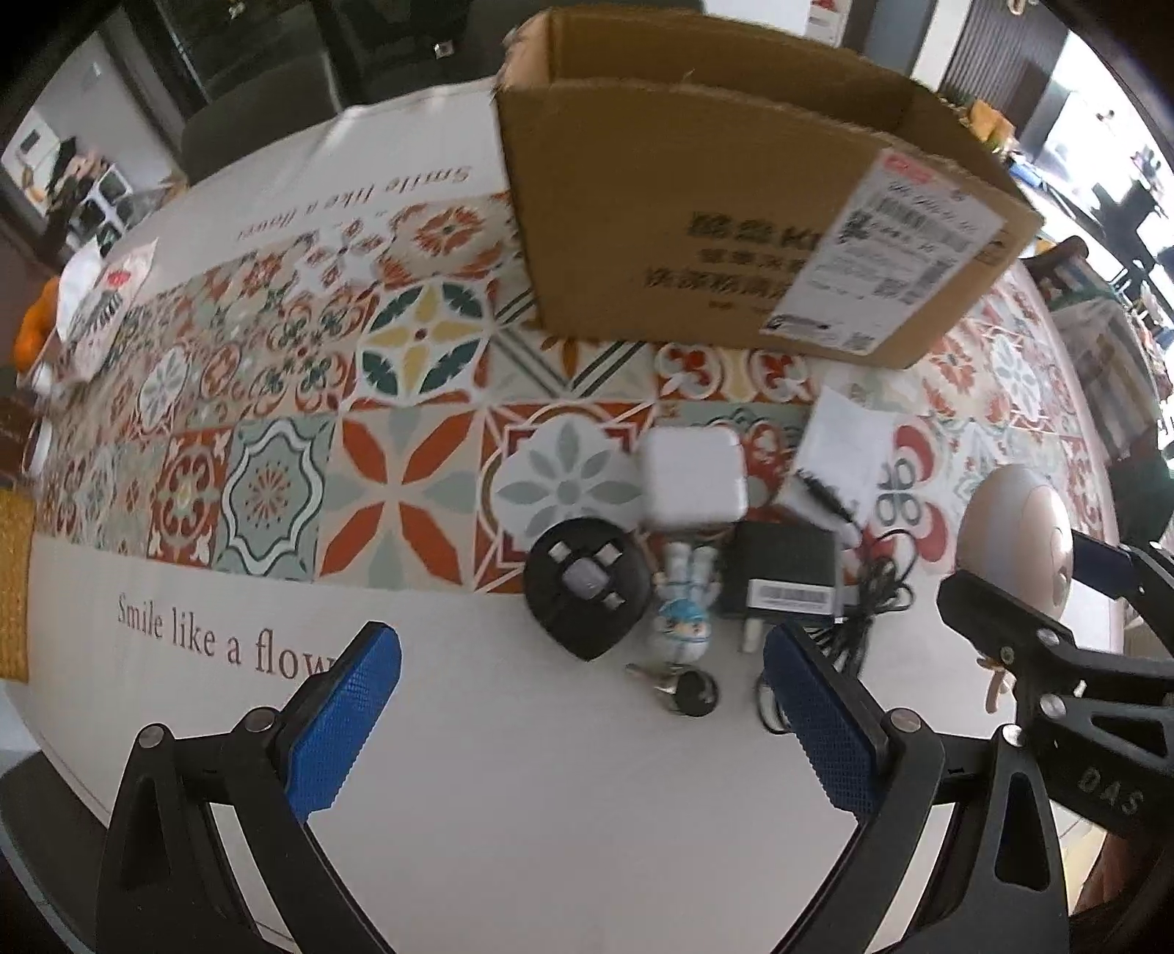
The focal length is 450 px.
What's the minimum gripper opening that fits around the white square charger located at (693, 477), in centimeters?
My estimate is 4.7cm.

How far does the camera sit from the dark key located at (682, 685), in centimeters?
Looks like 18.3cm.

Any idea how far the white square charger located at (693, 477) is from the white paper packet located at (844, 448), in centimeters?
approx 8.8cm

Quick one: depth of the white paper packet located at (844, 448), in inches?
I'd say 7.9in.

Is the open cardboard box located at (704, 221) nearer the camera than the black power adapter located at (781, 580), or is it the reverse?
The open cardboard box, by the look of it.

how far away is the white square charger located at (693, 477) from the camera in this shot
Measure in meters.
Looks like 0.187m.

